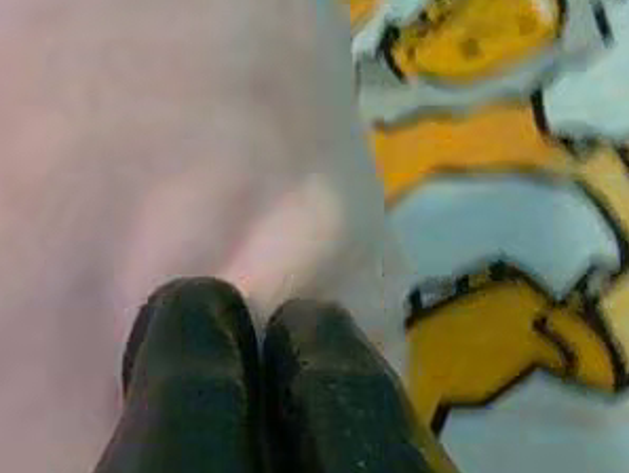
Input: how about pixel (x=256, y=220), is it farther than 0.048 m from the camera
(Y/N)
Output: Y
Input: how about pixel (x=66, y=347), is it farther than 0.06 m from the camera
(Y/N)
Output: Y
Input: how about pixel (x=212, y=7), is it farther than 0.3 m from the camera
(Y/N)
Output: N
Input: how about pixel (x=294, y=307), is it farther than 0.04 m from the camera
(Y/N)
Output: Y
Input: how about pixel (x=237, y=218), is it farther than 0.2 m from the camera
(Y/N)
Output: N
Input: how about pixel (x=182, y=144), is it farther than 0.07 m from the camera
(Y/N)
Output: Y
